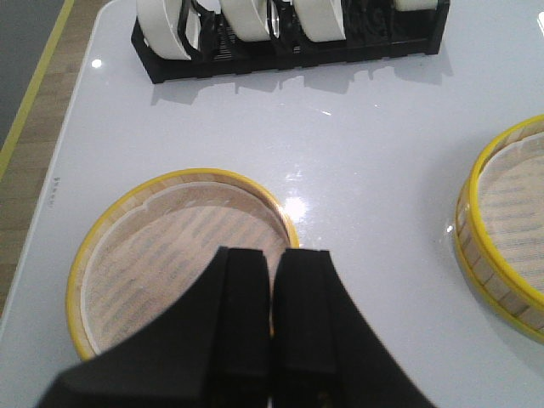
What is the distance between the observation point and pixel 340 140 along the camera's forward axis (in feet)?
1.692

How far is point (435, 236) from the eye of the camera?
0.433m

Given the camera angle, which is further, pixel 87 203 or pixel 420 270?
pixel 87 203

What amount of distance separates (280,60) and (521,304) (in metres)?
0.407

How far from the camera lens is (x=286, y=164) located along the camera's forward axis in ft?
1.671

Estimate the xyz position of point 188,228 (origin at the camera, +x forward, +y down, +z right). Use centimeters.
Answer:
(45.3, 4.7, -9.2)

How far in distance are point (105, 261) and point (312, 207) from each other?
0.229m

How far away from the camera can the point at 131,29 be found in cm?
68.9

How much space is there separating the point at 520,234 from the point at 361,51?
1.002 ft

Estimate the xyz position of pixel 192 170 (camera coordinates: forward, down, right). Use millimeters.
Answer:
(448, -16, -86)

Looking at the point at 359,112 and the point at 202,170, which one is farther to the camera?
the point at 359,112

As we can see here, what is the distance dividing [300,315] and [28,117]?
7.074ft

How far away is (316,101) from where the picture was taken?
21.81 inches

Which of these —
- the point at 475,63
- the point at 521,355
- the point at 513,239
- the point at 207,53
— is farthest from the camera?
the point at 207,53

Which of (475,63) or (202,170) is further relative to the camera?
(475,63)

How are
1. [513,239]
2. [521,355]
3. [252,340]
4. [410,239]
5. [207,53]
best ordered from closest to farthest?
[252,340]
[521,355]
[513,239]
[410,239]
[207,53]

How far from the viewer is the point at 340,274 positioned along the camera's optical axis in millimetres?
428

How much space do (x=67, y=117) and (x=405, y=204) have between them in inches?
18.83

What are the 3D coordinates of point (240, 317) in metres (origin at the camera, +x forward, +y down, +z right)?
(0.086, 0.027, -0.007)

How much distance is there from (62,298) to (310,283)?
445mm

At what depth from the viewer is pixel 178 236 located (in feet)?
1.473

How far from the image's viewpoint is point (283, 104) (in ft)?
1.839

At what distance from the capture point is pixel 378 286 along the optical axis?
0.415 m
